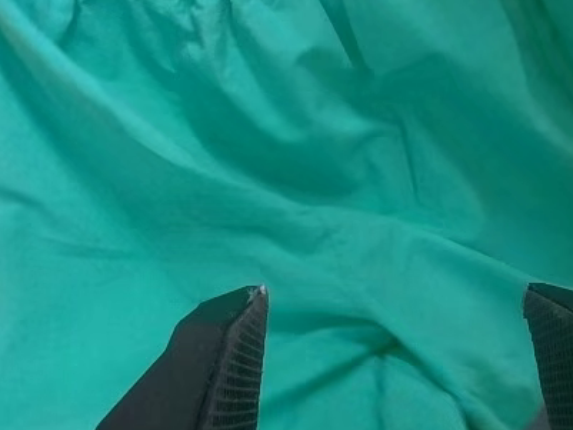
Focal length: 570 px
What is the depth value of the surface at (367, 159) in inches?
The depth is 9.0 inches.
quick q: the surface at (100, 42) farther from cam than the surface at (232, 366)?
Yep.
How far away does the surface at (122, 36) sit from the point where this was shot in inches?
Close to 9.1 inches.
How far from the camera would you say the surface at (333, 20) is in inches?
Approximately 8.6 inches.
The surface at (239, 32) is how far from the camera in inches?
8.7 inches or so.
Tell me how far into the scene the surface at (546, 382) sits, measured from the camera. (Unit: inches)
I'd estimate 3.7 inches.
